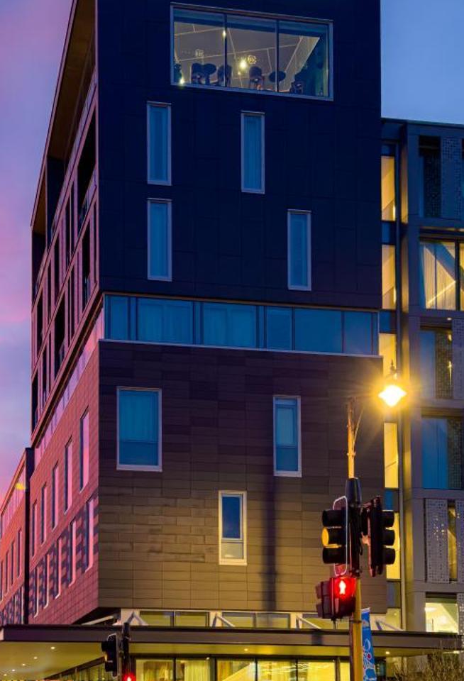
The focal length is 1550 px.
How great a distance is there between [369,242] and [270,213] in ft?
13.7

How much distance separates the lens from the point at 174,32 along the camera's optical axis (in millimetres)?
62113

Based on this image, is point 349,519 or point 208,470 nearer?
point 349,519

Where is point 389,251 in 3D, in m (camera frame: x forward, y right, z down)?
(67.18, 6.87, -3.88)

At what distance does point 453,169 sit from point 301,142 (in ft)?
27.3

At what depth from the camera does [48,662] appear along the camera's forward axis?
233ft

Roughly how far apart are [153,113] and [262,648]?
70.1 feet

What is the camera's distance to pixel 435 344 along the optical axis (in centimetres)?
6655

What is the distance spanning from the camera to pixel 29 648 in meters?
60.8

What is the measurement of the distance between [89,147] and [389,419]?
17729mm

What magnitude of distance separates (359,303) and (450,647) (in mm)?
14152

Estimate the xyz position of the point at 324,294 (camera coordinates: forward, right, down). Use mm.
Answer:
(61608, 3688, -1853)

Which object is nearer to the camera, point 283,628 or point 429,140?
point 283,628

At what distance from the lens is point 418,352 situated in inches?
2582

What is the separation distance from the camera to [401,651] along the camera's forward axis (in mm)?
56576

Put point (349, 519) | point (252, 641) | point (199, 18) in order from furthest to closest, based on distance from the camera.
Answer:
point (199, 18) > point (252, 641) > point (349, 519)

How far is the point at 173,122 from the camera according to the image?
6135cm

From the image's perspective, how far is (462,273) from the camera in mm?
67356

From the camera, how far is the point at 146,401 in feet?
193

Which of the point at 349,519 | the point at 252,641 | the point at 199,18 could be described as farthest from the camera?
the point at 199,18

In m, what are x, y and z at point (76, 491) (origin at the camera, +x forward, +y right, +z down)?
(65.82, -6.57, 6.39)

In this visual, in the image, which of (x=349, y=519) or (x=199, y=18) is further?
(x=199, y=18)

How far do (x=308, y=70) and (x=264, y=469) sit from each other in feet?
54.8
